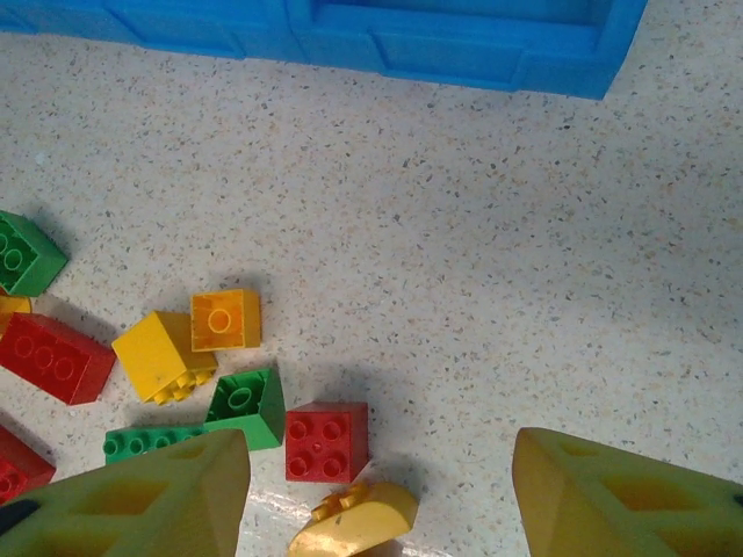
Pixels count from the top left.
If we want the green block at (31, 260) and the yellow block at (164, 370) less likely to touch, which way should the green block at (31, 260) be nudged sideways in the picture, left or right?
left
If the arm slides the green block at (31, 260) to the left in the image, does that move it toward or away from the yellow block at (164, 370)?
away from
